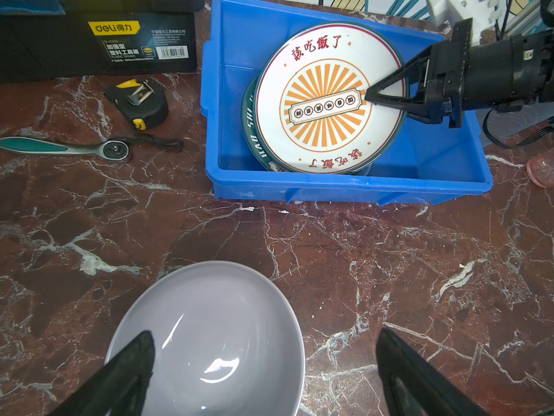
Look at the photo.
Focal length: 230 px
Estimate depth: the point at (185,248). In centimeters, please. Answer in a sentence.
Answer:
In this image, the depth of the point at (185,248) is roughly 29.7 cm.
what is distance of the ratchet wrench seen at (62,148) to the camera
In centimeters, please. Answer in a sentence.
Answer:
The photo places the ratchet wrench seen at (62,148) at a depth of 28.5 cm.
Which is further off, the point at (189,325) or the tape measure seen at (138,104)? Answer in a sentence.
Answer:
Of the point at (189,325) and the tape measure seen at (138,104), the one with the larger depth is the tape measure seen at (138,104).
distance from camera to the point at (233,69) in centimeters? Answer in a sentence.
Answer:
The depth of the point at (233,69) is 38.3 cm.
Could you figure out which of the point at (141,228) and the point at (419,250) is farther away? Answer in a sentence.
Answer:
Between the point at (141,228) and the point at (419,250), the greater distance from the camera belongs to the point at (419,250).
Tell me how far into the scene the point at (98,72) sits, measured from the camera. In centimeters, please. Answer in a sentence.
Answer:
The camera sees the point at (98,72) at a depth of 32.1 cm.
